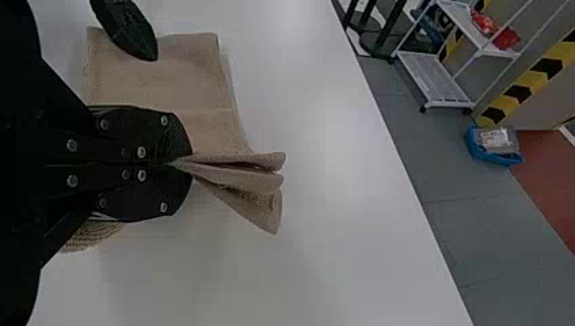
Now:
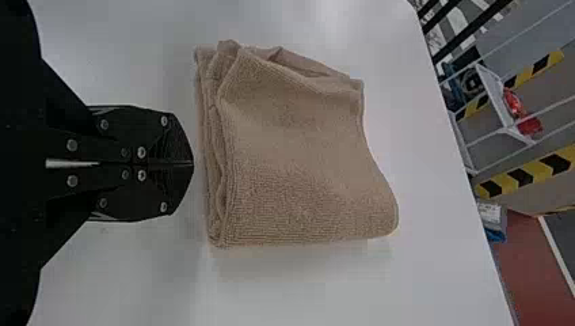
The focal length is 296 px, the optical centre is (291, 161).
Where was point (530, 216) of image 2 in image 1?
[549, 130]
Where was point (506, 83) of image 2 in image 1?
[475, 7]
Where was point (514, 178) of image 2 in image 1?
[512, 96]
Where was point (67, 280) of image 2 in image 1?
out of view
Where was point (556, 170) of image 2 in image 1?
[551, 73]
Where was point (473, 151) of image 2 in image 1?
[465, 84]
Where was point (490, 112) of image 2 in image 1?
[465, 40]
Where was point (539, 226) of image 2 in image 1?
[562, 137]
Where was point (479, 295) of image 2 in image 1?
[378, 182]
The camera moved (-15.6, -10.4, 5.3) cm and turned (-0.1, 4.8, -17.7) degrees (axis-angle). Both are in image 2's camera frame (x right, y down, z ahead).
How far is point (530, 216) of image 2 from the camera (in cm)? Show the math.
In image 1: (549, 130)
Lens distortion: small
Corrected for the turn = (549, 130) rotated by (0.1, -4.8, 17.7) degrees = (506, 203)
Parallax in x = 506 - 530 = -24 px
Pixels from centre = 506 - 291 = 215 px
Depth = (focal length · move right - pixels from centre · move ahead) / parallax = (296 · (-15.6) - 215 · 5.3) / (-24) = (-4617.6 - 1139.5) / (-24) = -5757.1 / (-24) = 239.9 cm
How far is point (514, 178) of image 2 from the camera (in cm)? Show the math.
In image 1: (512, 96)
Lens distortion: small
Corrected for the turn = (512, 96) rotated by (0.1, -4.8, 17.7) degrees = (484, 162)
Parallax in x = 484 - 514 = -30 px
Pixels from centre = 484 - 291 = 193 px
Depth = (focal length · move right - pixels from centre · move ahead) / parallax = (296 · (-15.6) - 193 · 5.3) / (-30) = (-4617.6 - 1022.9) / (-30) = -5640.5 / (-30) = 188.0 cm
